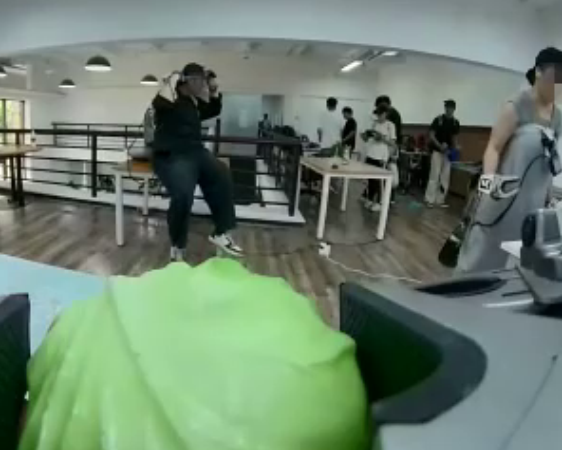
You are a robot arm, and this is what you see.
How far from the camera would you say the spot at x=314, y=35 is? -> Depth: 2.61 m.
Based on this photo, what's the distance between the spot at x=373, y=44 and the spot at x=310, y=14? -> Somewhere around 0.74 m.
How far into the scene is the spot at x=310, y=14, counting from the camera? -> About 2.52 m from the camera.
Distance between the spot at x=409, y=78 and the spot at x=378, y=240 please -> They're about 4.00 m apart.
